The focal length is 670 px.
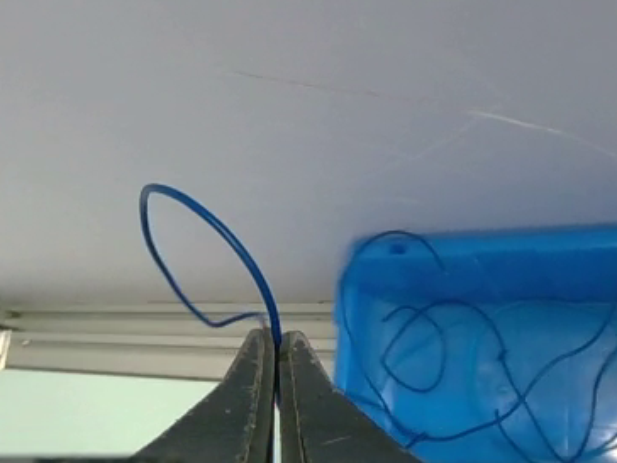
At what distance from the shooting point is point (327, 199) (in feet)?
1.226

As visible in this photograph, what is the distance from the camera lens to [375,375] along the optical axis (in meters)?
0.493

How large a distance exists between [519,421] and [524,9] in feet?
1.042

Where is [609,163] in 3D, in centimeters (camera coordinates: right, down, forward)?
(13.3, -3.0, 29.9)

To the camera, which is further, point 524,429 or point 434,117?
point 524,429

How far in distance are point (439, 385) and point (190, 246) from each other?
0.207m

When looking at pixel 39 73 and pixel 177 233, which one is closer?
pixel 39 73

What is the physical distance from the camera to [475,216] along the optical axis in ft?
1.222

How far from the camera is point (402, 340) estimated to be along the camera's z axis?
0.503 m

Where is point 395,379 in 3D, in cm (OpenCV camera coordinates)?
(6.5, 11.0, 49.1)

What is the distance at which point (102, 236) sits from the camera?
0.484 metres

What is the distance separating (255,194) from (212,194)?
2.6 cm

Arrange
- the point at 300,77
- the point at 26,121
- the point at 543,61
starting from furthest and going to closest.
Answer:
the point at 26,121
the point at 300,77
the point at 543,61

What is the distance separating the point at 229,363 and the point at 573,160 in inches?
14.61

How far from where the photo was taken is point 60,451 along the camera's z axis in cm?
62.7

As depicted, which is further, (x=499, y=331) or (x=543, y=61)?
(x=499, y=331)

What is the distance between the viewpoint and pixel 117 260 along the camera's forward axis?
541mm

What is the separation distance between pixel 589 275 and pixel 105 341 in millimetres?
471

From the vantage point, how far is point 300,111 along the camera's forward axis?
28.3 centimetres

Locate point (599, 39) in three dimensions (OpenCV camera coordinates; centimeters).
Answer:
(9.4, -6.2, 22.1)

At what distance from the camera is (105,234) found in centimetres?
47.8

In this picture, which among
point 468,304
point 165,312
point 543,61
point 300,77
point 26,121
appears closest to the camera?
point 543,61

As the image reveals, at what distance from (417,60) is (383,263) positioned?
8.08 inches
